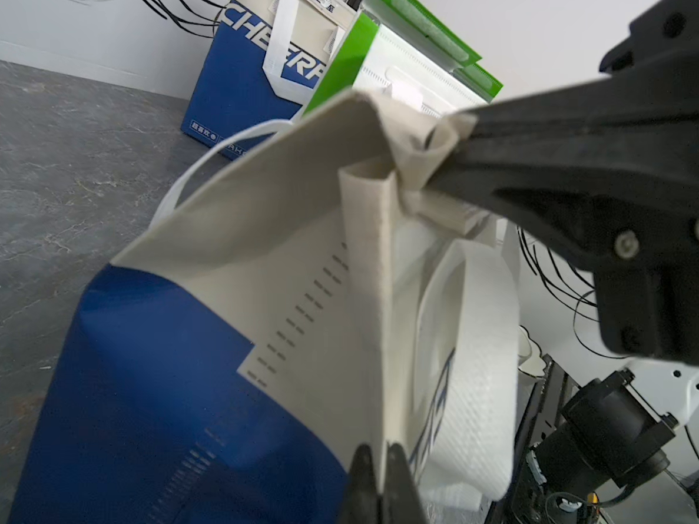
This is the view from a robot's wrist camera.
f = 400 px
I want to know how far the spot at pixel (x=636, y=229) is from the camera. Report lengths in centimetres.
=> 9.9 centimetres
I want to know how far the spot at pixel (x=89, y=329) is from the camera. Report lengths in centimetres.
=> 10.5 centimetres
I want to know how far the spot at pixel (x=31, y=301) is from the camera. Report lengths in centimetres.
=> 30.1 centimetres
